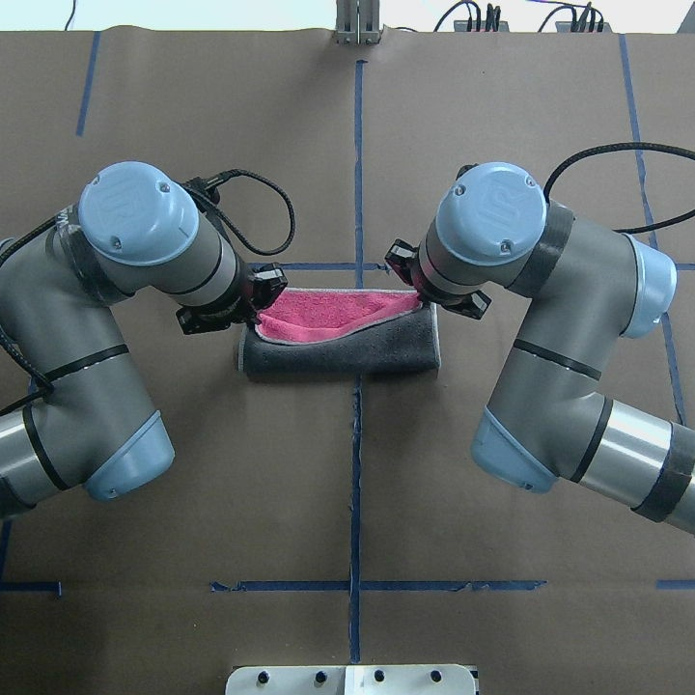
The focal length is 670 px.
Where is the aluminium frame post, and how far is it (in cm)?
(357, 21), 99.2 cm
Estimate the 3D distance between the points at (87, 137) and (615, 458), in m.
0.840
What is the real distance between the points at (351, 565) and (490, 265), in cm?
40.5
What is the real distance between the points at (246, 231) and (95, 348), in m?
0.424
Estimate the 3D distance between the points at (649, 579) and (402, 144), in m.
0.651
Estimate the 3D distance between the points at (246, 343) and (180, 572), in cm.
27.7
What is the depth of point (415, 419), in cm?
82.3
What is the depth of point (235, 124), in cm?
97.8
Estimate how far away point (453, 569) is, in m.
0.763
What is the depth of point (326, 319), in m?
0.860
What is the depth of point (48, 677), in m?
0.716
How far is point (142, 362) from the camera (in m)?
0.853
